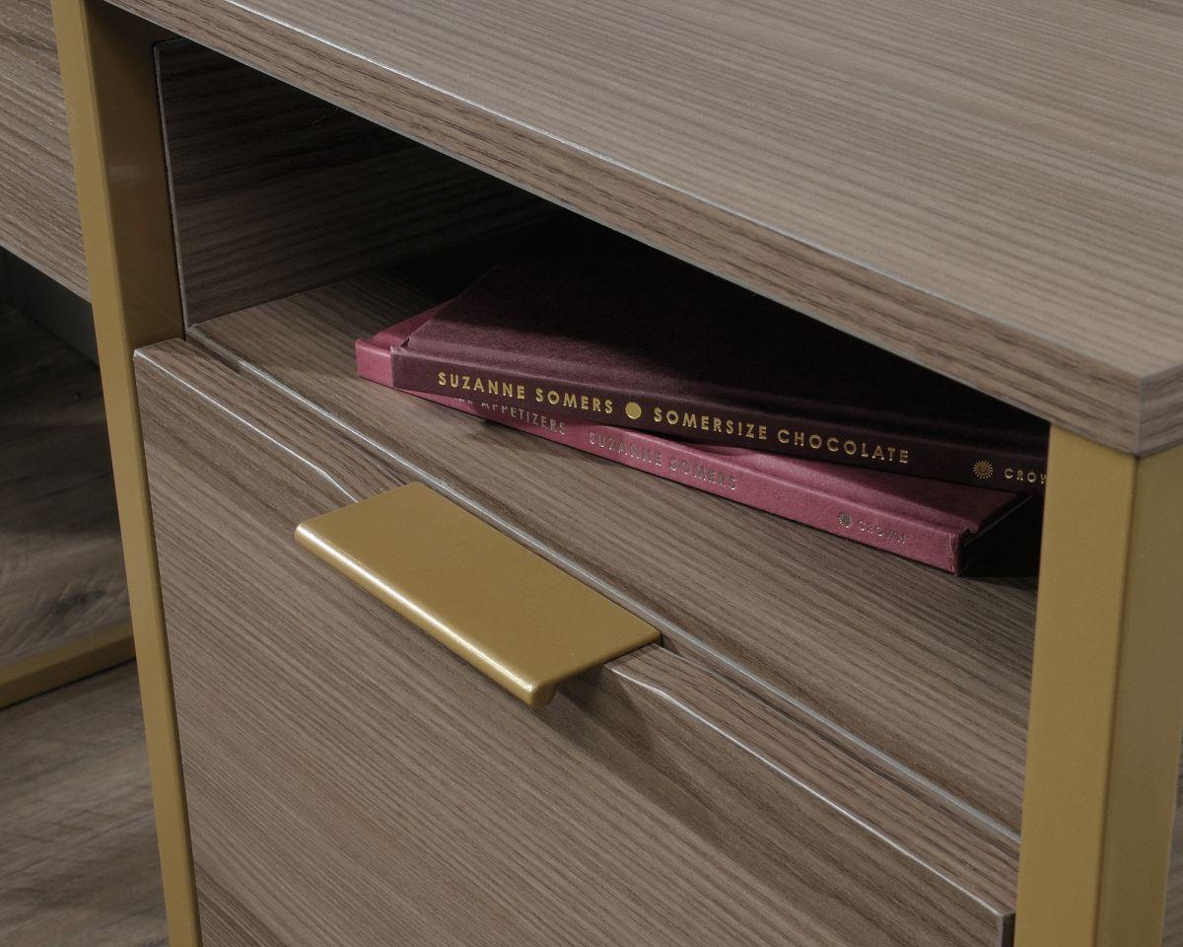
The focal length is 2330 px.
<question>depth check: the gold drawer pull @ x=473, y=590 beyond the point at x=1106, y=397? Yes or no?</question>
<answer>Yes.</answer>
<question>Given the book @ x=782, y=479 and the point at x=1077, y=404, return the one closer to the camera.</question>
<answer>The point at x=1077, y=404.</answer>
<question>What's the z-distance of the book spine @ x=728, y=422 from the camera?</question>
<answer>64.9 cm.</answer>
